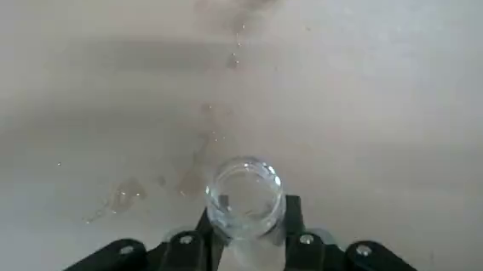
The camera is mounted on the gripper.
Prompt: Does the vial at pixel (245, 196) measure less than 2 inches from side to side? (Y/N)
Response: Y

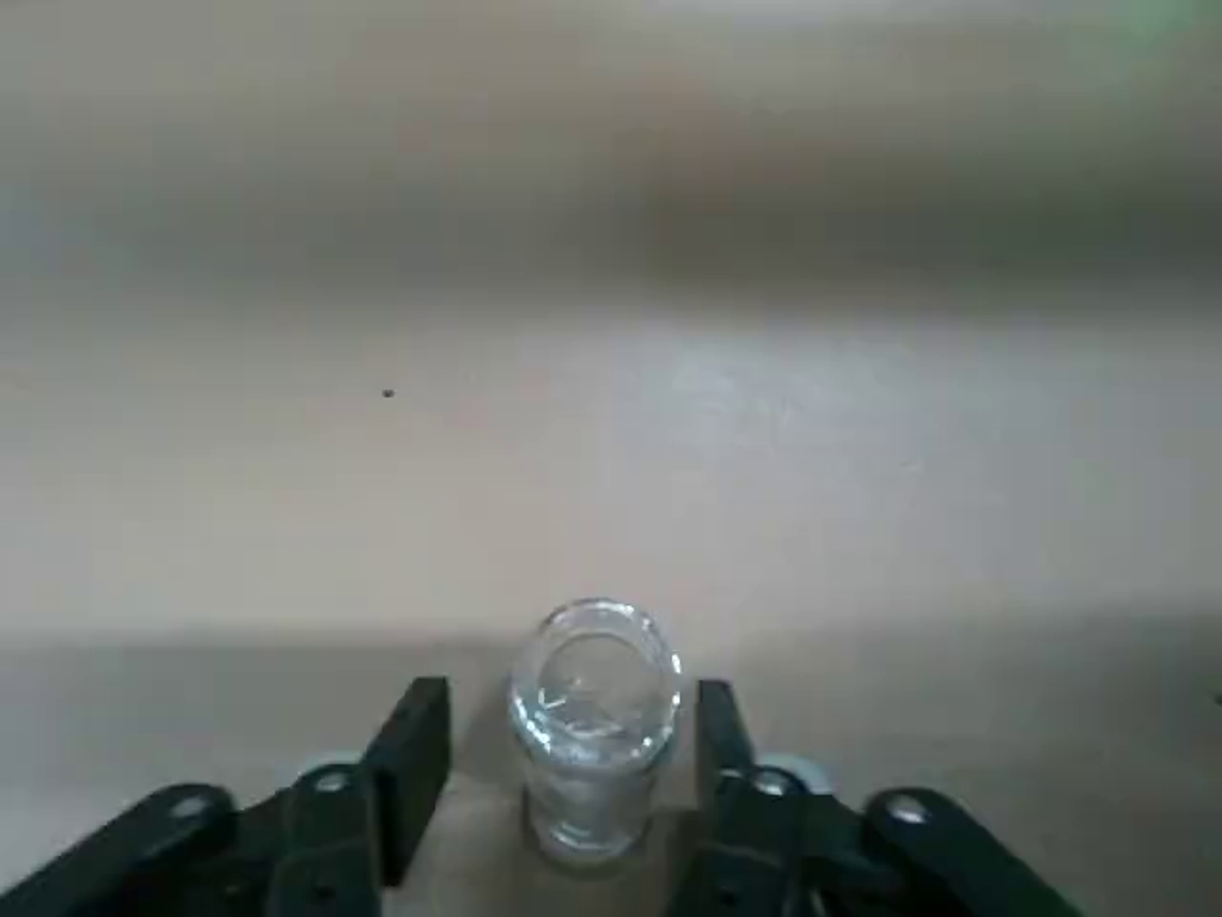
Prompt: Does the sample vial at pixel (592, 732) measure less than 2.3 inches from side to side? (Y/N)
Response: Y

